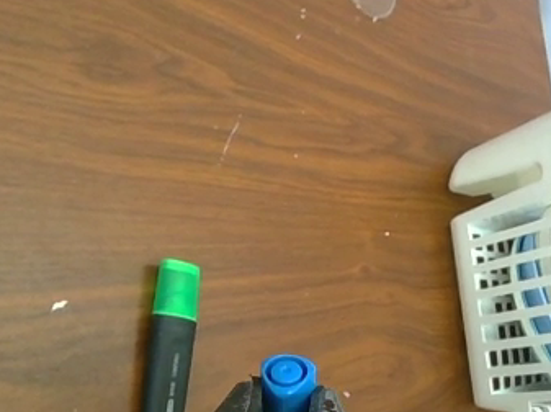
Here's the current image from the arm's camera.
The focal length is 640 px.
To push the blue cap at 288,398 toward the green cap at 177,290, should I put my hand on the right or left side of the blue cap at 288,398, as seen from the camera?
Right.
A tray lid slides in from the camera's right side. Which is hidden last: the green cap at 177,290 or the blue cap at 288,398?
The green cap.
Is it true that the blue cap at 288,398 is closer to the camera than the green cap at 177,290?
Yes.
